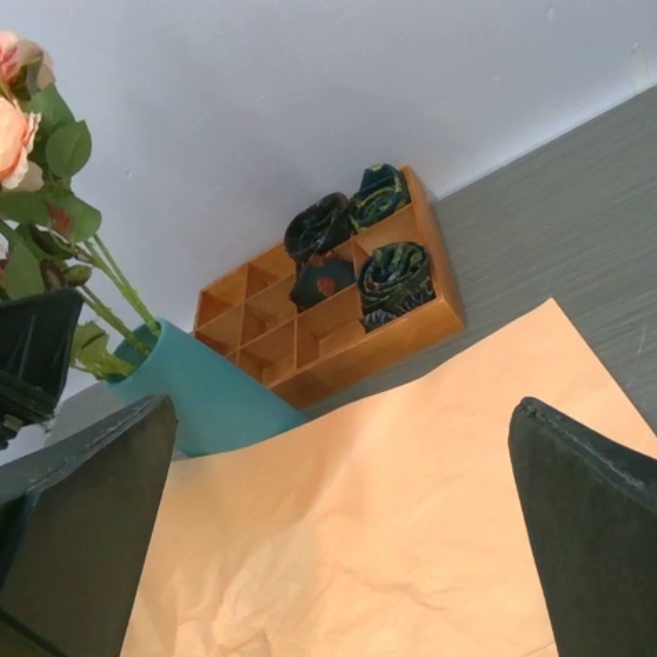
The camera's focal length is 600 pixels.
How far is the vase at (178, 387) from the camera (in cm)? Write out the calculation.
Physical size ≈ 13.8 cm
Opposite edges: (119, 346), (256, 442)
Size in pixels = √((256 − 119)² + (442 − 346)²) = 167 px
Distance = focal length × physical size ÷ size in pixels = 600 × 13.8 ÷ 167 = 49.6 cm
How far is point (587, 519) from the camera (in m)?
0.10
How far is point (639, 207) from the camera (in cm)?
55.2
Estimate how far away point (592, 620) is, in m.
0.10
